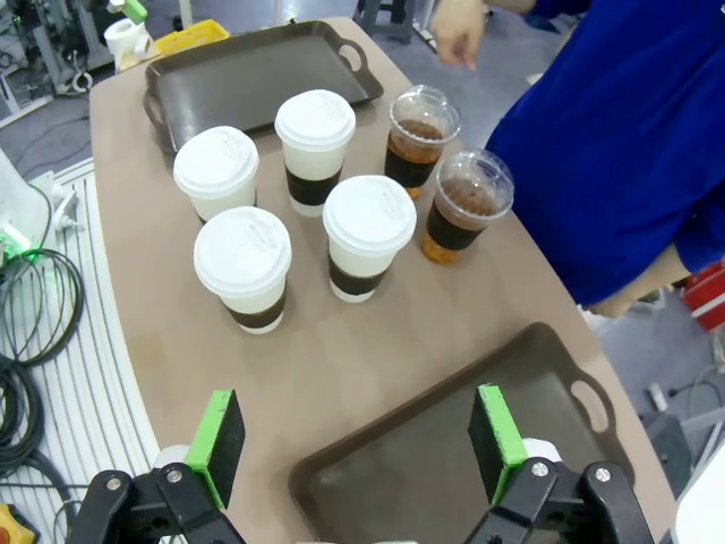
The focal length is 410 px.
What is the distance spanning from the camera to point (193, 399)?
0.444m

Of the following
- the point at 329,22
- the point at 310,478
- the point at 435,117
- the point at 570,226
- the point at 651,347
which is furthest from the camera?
the point at 651,347

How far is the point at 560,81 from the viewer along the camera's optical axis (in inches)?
19.62

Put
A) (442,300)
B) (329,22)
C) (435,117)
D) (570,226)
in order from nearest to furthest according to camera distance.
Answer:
(435,117)
(442,300)
(570,226)
(329,22)

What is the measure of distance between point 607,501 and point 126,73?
3.035ft

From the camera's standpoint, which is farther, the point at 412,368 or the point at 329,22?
the point at 329,22

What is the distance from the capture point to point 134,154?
57.8 centimetres

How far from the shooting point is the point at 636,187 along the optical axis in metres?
0.465

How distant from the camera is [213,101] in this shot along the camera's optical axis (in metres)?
0.641

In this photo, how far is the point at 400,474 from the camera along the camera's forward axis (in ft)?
1.426

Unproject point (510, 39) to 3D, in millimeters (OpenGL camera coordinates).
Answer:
(1049, 1735, -2452)

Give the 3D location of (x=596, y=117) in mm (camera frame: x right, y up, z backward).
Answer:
(318, 225, -468)

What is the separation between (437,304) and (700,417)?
1.600 m

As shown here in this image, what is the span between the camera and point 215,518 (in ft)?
0.244

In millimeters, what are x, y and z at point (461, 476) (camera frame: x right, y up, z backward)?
(116, -229, -441)

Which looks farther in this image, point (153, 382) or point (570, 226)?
point (570, 226)

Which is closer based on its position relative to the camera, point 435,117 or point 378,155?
point 435,117

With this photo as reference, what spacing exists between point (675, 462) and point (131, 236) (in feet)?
5.185

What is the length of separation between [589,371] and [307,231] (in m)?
0.449

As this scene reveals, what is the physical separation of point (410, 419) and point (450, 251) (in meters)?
0.216

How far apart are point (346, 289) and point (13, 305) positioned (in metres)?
0.652

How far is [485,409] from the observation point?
11.8cm

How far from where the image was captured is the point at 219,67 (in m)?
0.681
